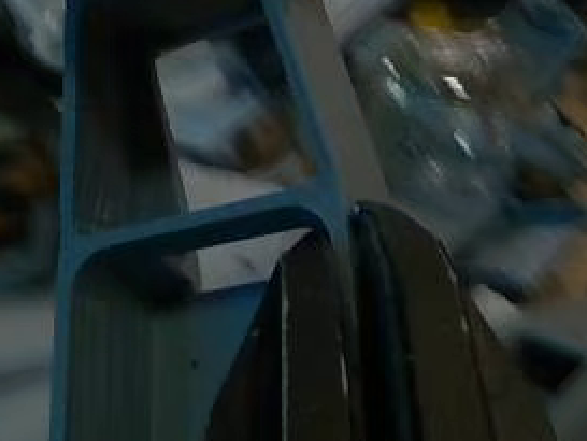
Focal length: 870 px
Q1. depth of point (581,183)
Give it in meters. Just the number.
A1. 0.342

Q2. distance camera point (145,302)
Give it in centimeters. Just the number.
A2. 12.8

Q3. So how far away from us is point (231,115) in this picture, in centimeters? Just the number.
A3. 31.1

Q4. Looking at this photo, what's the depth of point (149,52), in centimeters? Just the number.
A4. 14.0

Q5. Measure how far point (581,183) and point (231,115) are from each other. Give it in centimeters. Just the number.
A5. 13.9

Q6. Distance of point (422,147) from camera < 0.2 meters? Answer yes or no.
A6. no

